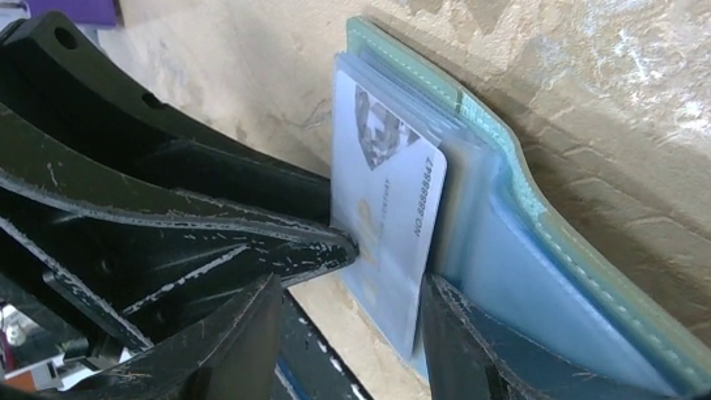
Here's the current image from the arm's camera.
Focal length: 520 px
What distance lies between the pale credit card at 387,170 and the tips of the gripper in mm? Digits only.
Answer:
36
